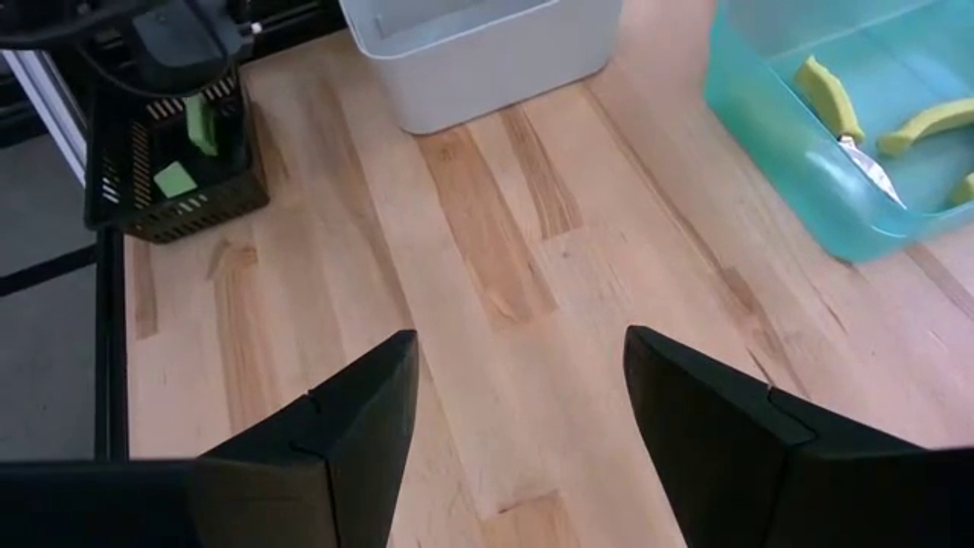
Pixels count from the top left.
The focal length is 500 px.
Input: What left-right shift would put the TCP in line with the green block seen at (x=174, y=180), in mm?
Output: left 243 millimetres
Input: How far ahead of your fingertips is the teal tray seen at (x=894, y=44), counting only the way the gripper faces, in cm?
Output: 31.0 centimetres
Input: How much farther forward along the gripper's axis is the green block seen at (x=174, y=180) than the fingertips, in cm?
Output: 27.4 centimetres
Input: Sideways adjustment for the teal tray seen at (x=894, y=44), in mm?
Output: right 297 millimetres
